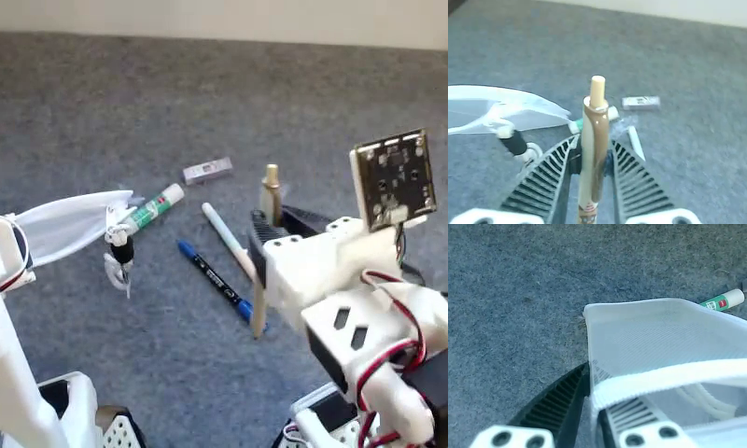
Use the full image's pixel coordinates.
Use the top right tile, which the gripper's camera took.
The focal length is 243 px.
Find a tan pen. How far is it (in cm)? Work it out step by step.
Pixel: (595, 128)
Opposite edges: (582, 150), (607, 151)
Size in pixels = √((607 - 582)² + (151 - 150)²) = 25 px
True size ≈ 1.2 cm
Depth = focal length × true size / size in pixels = 243 × 1.2 / 25 = 11.7 cm
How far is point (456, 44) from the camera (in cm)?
57.3
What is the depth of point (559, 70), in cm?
47.3
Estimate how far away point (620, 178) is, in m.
0.099
